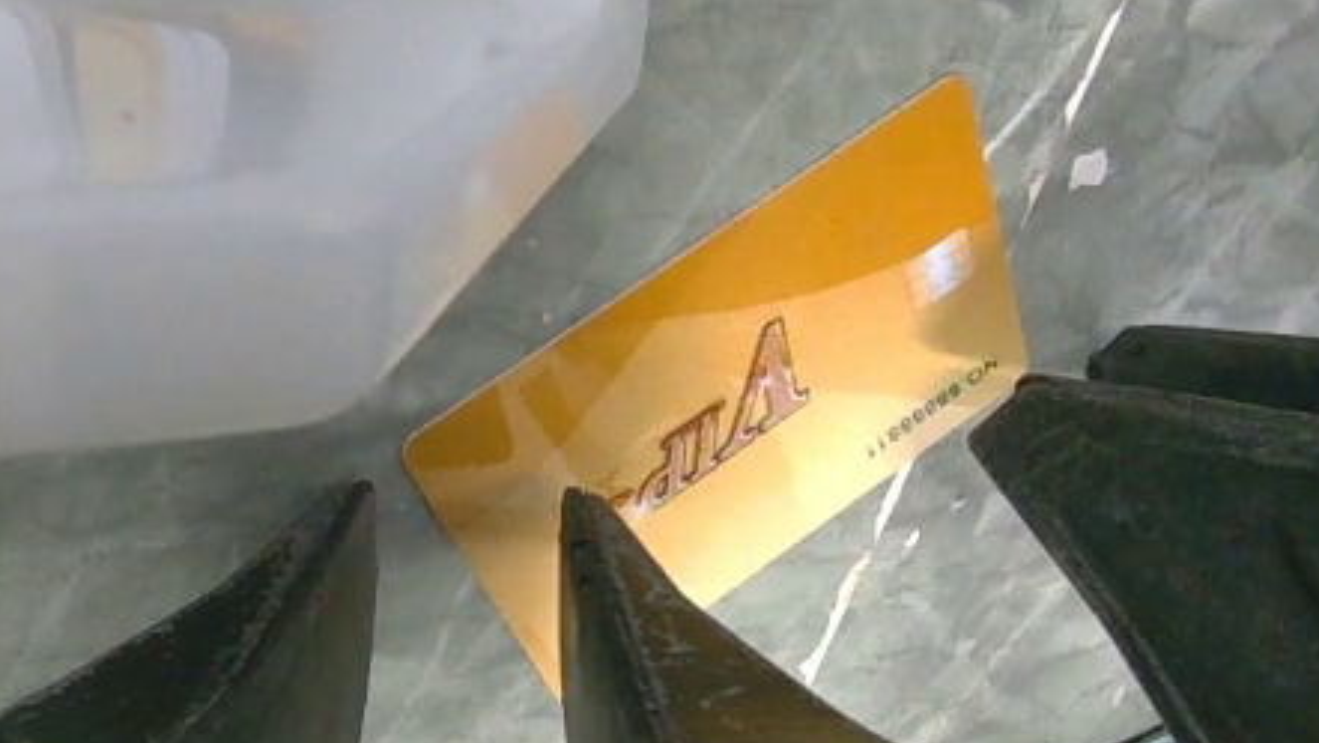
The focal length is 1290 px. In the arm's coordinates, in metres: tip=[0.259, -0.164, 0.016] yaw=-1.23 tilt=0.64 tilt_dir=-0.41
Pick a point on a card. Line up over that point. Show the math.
Card: at (753, 389)
Going straight down, the gripper lands at: (437, 481)
Offset right in the picture ≈ 0.045 m
Offset up in the picture ≈ 0.004 m
Picture right, in the arm's axes = (cos(yaw), sin(yaw)) = (cos(-1.23), sin(-1.23)) = (0.334, -0.942)
Picture up, in the arm's axes = (-sin(yaw), cos(yaw)) = (0.942, 0.334)
Move = offset right * picture right + offset up * picture up = 0.045 * (0.334, -0.942) + 0.004 * (0.942, 0.334) = (0.019, -0.041) m
New position = tip + move = (0.259, -0.164) + (0.019, -0.041) = (0.278, -0.205) m
Length of the move = sqrt(0.019^2 + (-0.041)^2) = 0.045 m
Lined up to begin with (within 0.02 m)? 0.045 >= 0.02, so no
